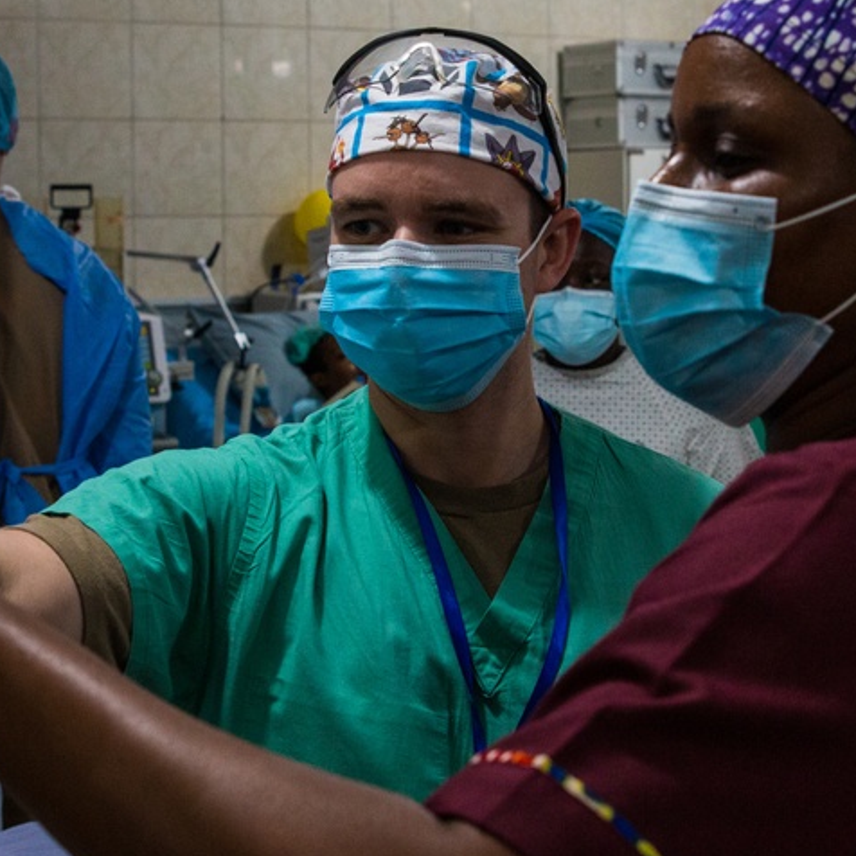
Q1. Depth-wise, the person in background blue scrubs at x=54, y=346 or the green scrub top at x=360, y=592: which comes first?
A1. The green scrub top.

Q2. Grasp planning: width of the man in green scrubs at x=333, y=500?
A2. 1.6 feet.

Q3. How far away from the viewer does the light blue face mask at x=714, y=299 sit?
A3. 5.6 feet.

